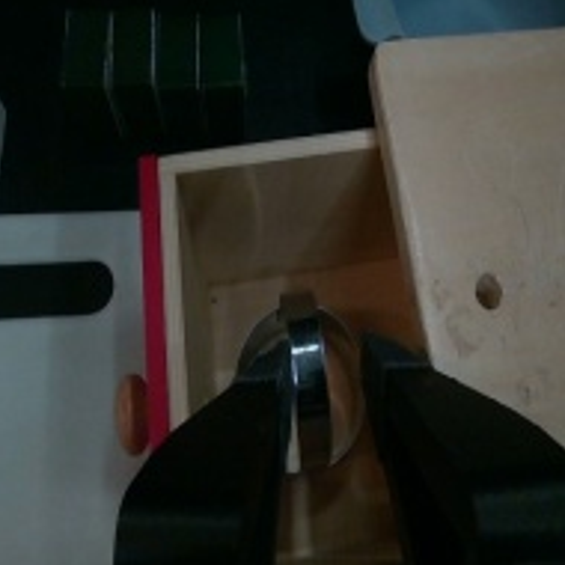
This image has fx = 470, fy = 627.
- Would you say point x=245, y=391 is behind point x=563, y=492, depth-wise, from the camera's view?
- Yes.
- What's the camera depth reading for point x=185, y=527?
- Approximately 72 millimetres.
- Check which of point x=480, y=563 and point x=254, y=432 is farther from the camera.
- Point x=254, y=432.
- Tell me the distance from the camera to point x=239, y=453.
- Approximately 84 millimetres.
